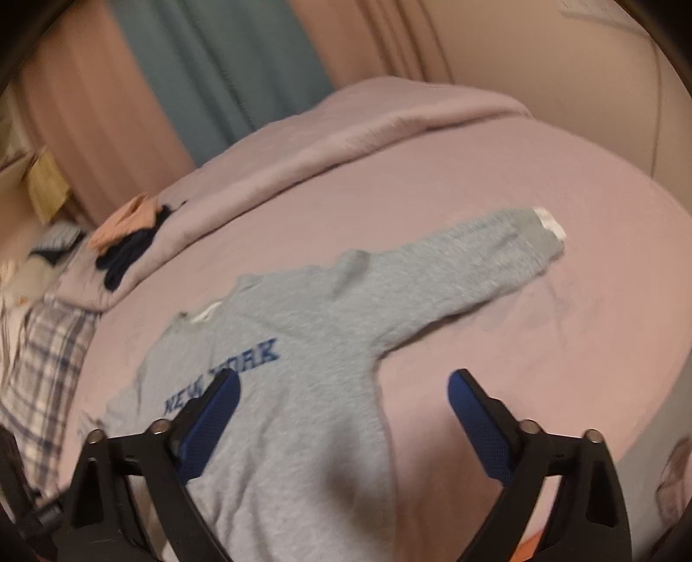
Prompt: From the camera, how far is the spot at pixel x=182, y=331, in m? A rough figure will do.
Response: around 0.40 metres

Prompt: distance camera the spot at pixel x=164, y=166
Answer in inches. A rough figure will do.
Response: around 43 inches

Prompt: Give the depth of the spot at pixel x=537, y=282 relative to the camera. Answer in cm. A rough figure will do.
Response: around 24 centimetres

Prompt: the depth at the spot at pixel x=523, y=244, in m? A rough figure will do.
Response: around 0.27 metres

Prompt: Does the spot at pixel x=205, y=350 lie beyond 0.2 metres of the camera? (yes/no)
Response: yes

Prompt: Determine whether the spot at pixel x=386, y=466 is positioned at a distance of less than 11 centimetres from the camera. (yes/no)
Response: no

